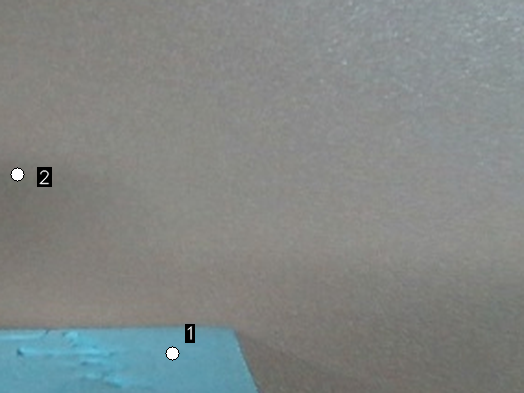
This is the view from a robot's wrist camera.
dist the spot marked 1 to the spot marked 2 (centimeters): 5
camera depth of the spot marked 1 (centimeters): 15
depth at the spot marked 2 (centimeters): 15
